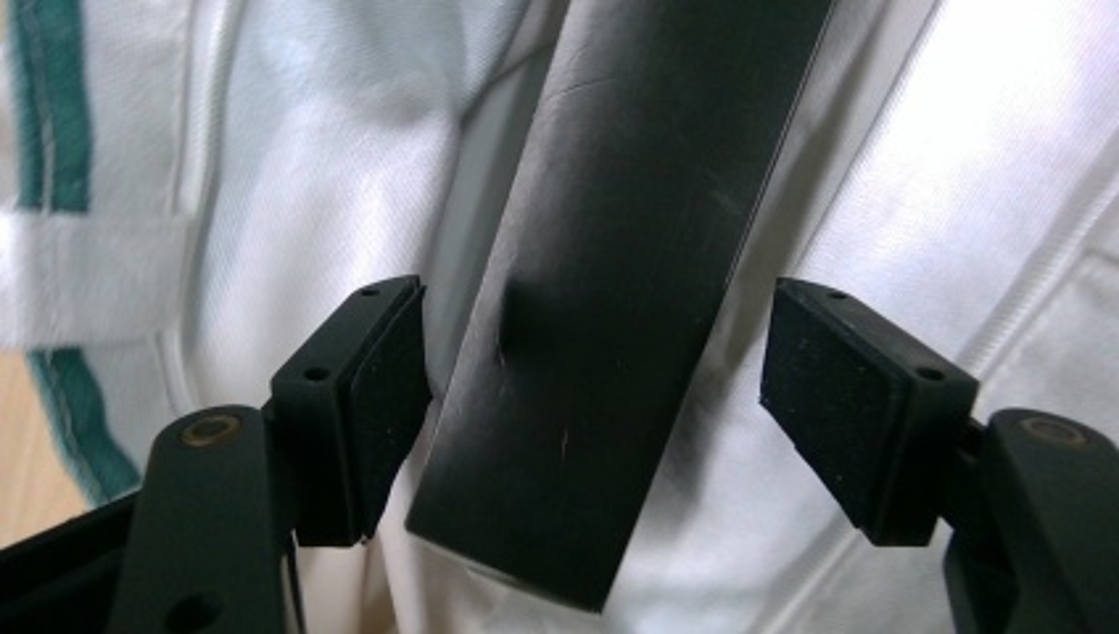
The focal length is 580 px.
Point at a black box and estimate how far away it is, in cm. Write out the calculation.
Location: (621, 289)
Edge pixels: (503, 226), (717, 309)
Apparent size = √((717 − 503)² + (309 − 226)²) = 230 px
True size ≈ 4.6 cm
Depth = focal length × true size / apparent size = 580 × 4.6 / 230 = 11.6 cm
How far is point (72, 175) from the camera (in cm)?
9.7
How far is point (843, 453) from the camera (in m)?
0.08
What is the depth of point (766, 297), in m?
0.15
